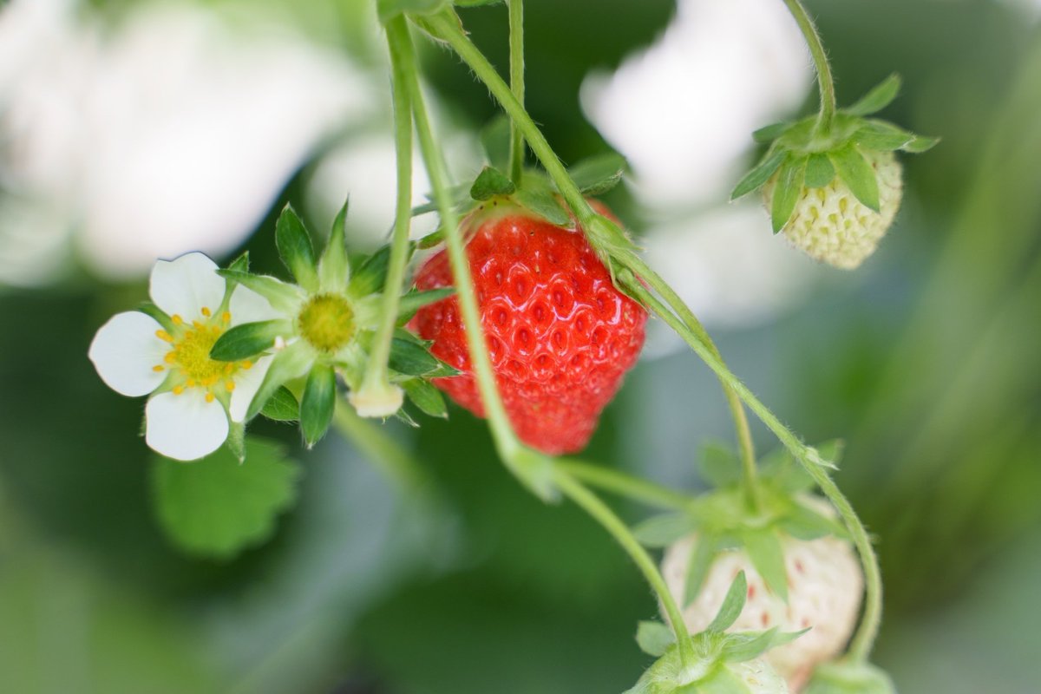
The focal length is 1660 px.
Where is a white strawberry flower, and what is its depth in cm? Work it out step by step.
Location: (184, 356)
Endpoints: (180, 459), (188, 253)
Size in the image = sqrt((188 - 180)^2 + (459 - 253)^2) = 206 px
Actual size: about 2.6 cm
Depth = focal length * actual size / size in the image = 1660 * 2.6 / 206 = 21.0 cm
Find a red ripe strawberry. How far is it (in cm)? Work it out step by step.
Location: (536, 326)
Endpoints: (474, 213), (590, 434)
Size in the image = sqrt((590 - 474)^2 + (434 - 213)^2) = 250 px
Actual size: about 3.3 cm
Depth = focal length * actual size / size in the image = 1660 * 3.3 / 250 = 21.9 cm
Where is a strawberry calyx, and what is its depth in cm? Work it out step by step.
Location: (741, 522)
Endpoints: (645, 546), (837, 455)
Size in the image = sqrt((837 - 645)^2 + (546 - 455)^2) = 212 px
Actual size: about 3.0 cm
Depth = focal length * actual size / size in the image = 1660 * 3.0 / 212 = 23.5 cm
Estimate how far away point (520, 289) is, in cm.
22.0
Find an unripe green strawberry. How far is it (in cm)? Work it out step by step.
Location: (843, 215)
Endpoints: (791, 243), (901, 184)
Size in the image = sqrt((901 - 791)^2 + (243 - 184)^2) = 125 px
Actual size: about 1.6 cm
Depth = focal length * actual size / size in the image = 1660 * 1.6 / 125 = 21.2 cm
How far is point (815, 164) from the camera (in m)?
0.214
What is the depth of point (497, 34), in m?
0.302
